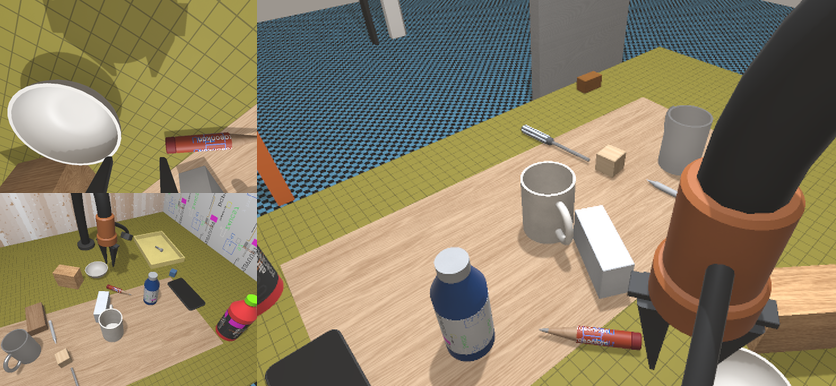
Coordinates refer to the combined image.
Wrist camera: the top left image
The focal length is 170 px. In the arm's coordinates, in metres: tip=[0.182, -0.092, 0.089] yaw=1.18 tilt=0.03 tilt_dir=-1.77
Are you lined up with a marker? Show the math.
Marker: at (209, 142)
Going straight down, the gripper lands at: (144, 98)
Offset right in the picture: about 0.067 m
Offset up in the picture: about -0.043 m
Picture right, in the arm's axes = (cos(yaw), sin(yaw)) = (cos(1.18), sin(1.18)) = (0.381, 0.925)
Picture up, in the arm's axes = (-sin(yaw), cos(yaw)) = (-0.925, 0.381)
Move = offset right * picture right + offset up * picture up = 0.067 * (0.381, 0.925) + (-0.043) * (-0.925, 0.381) = (0.065, 0.046) m
Goal = tip + move = (0.182, -0.092) + (0.065, 0.046) = (0.247, -0.046) m
Distance to move = sqrt(0.065^2 + 0.046^2) = 0.080 m
Lined up (within 0.02 m)? 0.080 >= 0.02, so no
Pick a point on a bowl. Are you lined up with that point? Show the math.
Bowl: at (65, 122)
Going straight down, the gripper lands at: (144, 98)
Offset right in the picture: about -0.084 m
Offset up in the picture: about -0.030 m
Picture right, in the arm's axes = (cos(yaw), sin(yaw)) = (cos(1.18), sin(1.18)) = (0.381, 0.925)
Picture up, in the arm's axes = (-sin(yaw), cos(yaw)) = (-0.925, 0.381)
Move = offset right * picture right + offset up * picture up = -0.084 * (0.381, 0.925) + (-0.030) * (-0.925, 0.381) = (-0.004, -0.089) m
Goal = tip + move = (0.182, -0.092) + (-0.004, -0.089) = (0.178, -0.181) m
Distance to move = sqrt((-0.004)^2 + (-0.089)^2) = 0.089 m
Lined up (within 0.02 m)? 0.089 >= 0.02, so no
